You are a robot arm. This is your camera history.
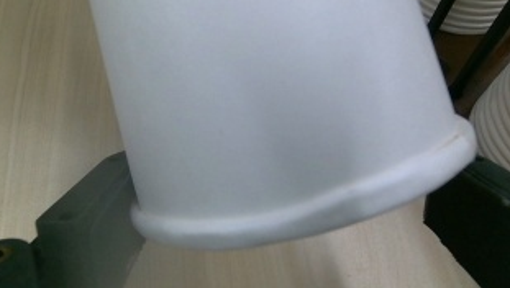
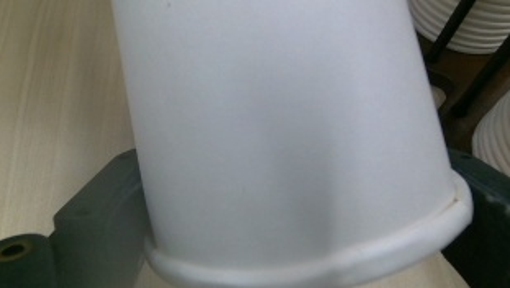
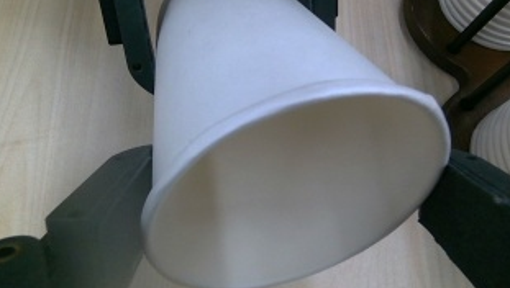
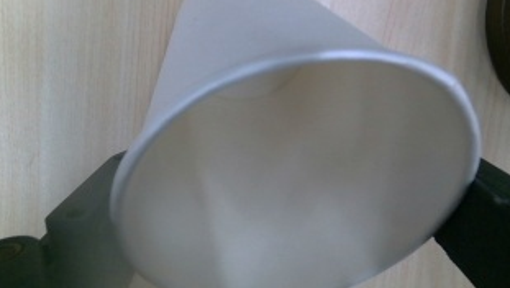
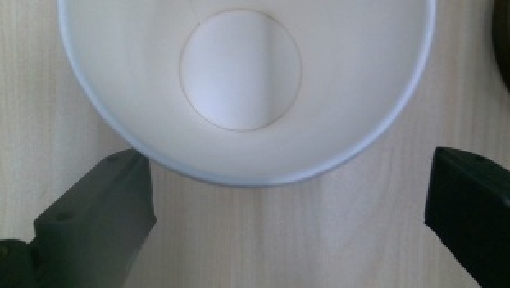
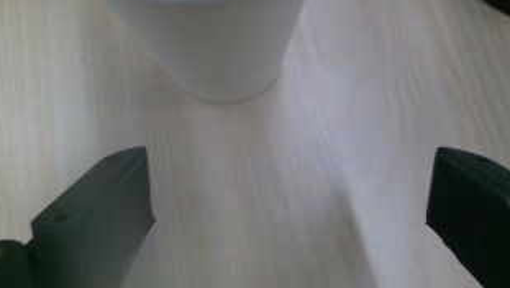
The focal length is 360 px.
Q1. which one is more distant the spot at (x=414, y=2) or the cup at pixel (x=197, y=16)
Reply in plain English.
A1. Looking at the spot at (x=414, y=2) and the cup at pixel (x=197, y=16), the one further back is the spot at (x=414, y=2).

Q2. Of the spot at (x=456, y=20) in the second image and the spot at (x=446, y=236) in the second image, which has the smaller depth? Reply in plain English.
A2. Looking at the spot at (x=456, y=20) in the second image and the spot at (x=446, y=236) in the second image, what sits nearer the lens is the spot at (x=446, y=236) in the second image.

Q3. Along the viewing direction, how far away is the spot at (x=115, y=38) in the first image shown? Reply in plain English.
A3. The distance between the lens and the spot at (x=115, y=38) in the first image shown is 6.8 cm.

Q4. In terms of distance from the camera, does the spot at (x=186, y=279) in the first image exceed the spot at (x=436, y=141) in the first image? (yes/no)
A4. Yes.

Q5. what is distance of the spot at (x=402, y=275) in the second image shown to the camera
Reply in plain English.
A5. The range from the camera to the spot at (x=402, y=275) in the second image shown is 16.1 cm.

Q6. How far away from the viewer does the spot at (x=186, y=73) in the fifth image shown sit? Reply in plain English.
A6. The distance between the lens and the spot at (x=186, y=73) in the fifth image shown is 15.9 cm.

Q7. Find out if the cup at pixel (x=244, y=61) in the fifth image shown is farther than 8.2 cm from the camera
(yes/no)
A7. Yes.

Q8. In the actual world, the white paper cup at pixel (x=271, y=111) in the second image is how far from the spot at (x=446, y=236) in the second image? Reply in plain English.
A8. The white paper cup at pixel (x=271, y=111) in the second image and the spot at (x=446, y=236) in the second image sit about 4.0 cm from each other.

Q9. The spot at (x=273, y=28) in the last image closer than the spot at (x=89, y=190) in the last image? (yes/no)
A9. No.

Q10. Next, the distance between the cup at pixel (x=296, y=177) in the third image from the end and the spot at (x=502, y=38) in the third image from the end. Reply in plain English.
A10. The spot at (x=502, y=38) in the third image from the end lies at a distance from the cup at pixel (x=296, y=177) in the third image from the end of about 12.5 cm.

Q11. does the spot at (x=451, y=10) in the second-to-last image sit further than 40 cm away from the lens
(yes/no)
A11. No.

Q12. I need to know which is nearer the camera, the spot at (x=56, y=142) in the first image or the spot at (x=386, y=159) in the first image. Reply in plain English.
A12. Checking the spot at (x=56, y=142) in the first image against the spot at (x=386, y=159) in the first image, the one with less depth is the spot at (x=386, y=159) in the first image.

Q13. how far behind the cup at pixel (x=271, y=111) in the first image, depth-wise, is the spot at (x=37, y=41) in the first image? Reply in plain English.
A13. Along the optical axis, the spot at (x=37, y=41) in the first image is offset behind the cup at pixel (x=271, y=111) in the first image by 17.4 cm.

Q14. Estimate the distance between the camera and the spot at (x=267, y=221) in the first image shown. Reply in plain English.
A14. The spot at (x=267, y=221) in the first image shown sits 7.5 cm from the camera.

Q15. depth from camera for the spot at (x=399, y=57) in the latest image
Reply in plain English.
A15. The spot at (x=399, y=57) in the latest image lies at roughly 16.4 cm from the camera.

